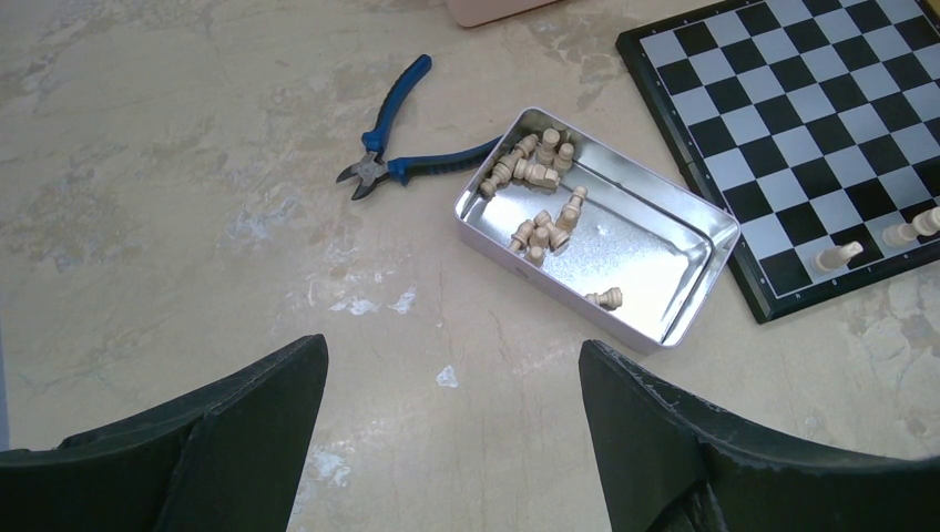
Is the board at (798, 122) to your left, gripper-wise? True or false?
false
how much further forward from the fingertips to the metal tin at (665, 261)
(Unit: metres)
0.187 m
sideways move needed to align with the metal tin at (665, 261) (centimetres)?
16.4 cm right
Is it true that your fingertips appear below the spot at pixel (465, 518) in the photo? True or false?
false
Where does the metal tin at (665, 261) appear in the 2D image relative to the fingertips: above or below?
above
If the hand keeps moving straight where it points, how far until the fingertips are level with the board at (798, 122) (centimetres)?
28.7 cm
